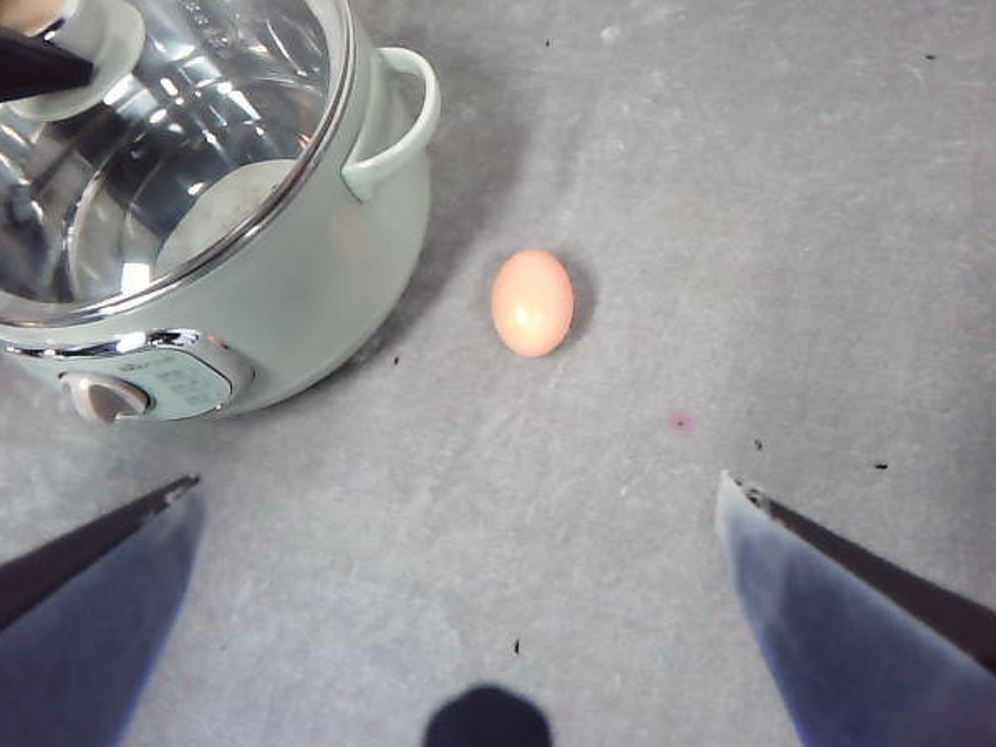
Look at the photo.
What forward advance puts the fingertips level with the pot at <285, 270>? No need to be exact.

8 inches

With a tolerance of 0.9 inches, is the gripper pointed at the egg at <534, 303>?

no

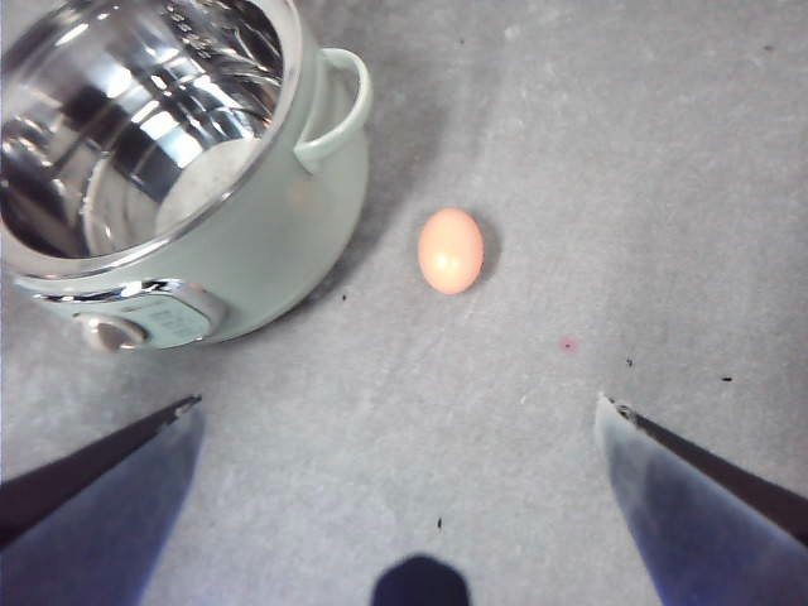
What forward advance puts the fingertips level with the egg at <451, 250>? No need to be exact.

9 inches

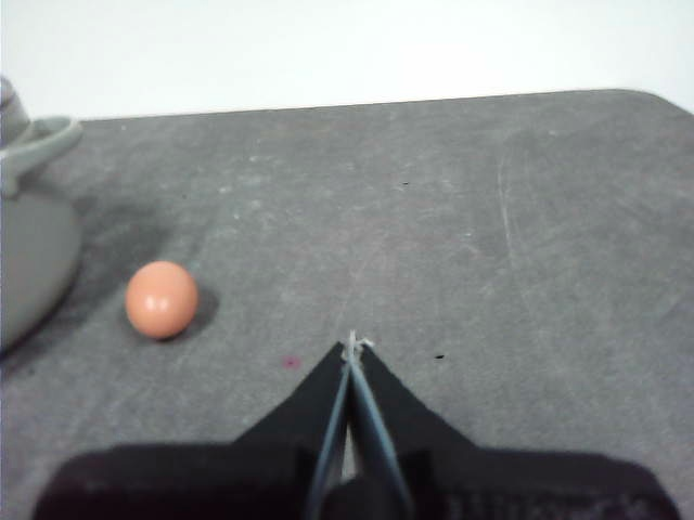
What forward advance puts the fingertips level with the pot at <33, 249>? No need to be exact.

7 inches

